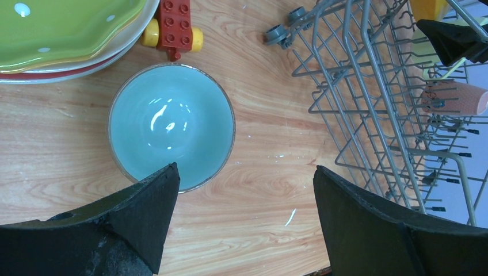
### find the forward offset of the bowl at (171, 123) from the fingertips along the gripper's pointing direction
9.3 centimeters.

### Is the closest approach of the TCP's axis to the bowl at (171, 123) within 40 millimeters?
No.

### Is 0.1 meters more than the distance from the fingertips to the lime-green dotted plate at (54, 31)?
No.

